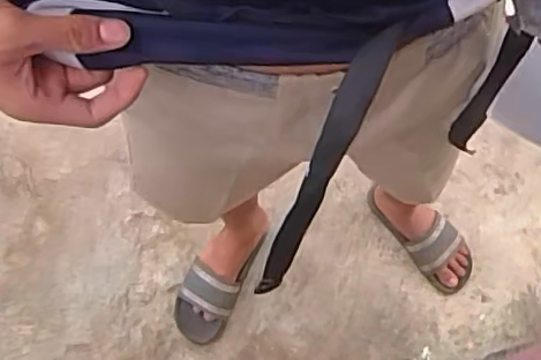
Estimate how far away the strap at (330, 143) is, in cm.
43.5
